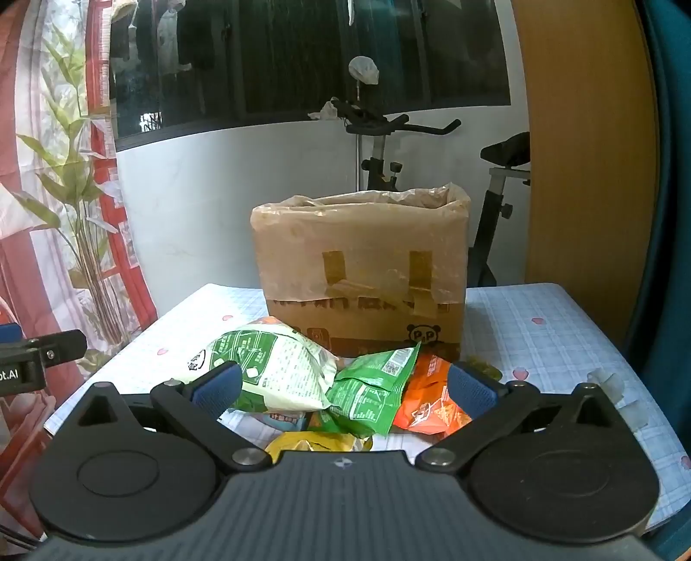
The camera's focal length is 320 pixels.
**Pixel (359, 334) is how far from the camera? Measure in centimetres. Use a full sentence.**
Pixel (359, 334) lies at roughly 46 centimetres from the camera.

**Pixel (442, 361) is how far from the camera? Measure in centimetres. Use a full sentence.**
Pixel (442, 361) lies at roughly 37 centimetres from the camera.

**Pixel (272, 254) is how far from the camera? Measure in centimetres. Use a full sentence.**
Pixel (272, 254) lies at roughly 45 centimetres from the camera.

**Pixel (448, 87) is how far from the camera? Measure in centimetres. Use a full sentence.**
Pixel (448, 87) lies at roughly 131 centimetres from the camera.

